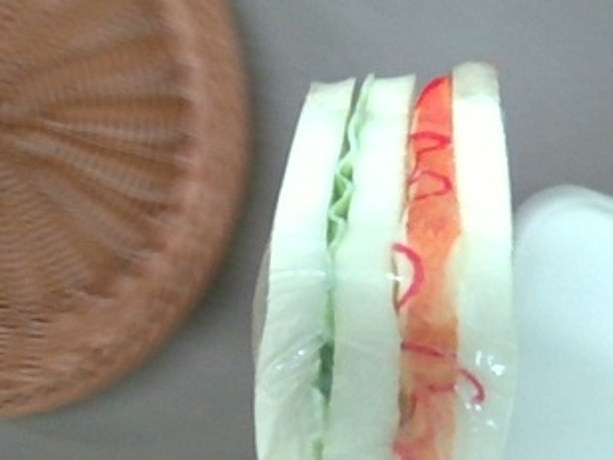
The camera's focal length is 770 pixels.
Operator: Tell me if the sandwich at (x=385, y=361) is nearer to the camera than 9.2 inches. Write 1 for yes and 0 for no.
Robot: 1
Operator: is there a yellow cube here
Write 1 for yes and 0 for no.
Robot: 0
